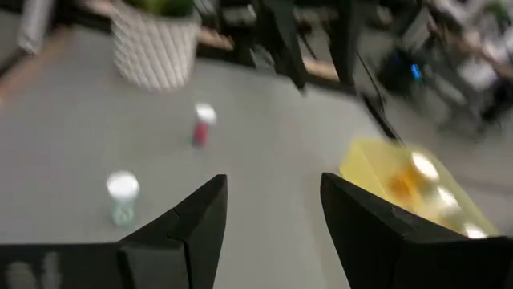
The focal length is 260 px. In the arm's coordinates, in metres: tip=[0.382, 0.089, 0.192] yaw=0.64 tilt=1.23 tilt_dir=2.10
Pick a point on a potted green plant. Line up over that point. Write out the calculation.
Potted green plant: pixel (156, 44)
Spot straight below the gripper: below the picture
Offset right in the picture ≈ -0.135 m
Offset up in the picture ≈ 0.321 m
Picture right, in the arm's axes = (cos(yaw), sin(yaw)) = (cos(0.64), sin(0.64)) = (0.802, 0.597)
Picture up, in the arm's axes = (-sin(yaw), cos(yaw)) = (-0.597, 0.802)
Move = offset right * picture right + offset up * picture up = -0.135 * (0.802, 0.597) + 0.321 * (-0.597, 0.802) = (-0.300, 0.177) m
New position = tip + move = (0.382, 0.089) + (-0.300, 0.177) = (0.082, 0.266) m
Length of the move = sqrt((-0.300)^2 + 0.177^2) = 0.348 m
Lined up to begin with (within 0.02 m)? 0.348 >= 0.02, so no
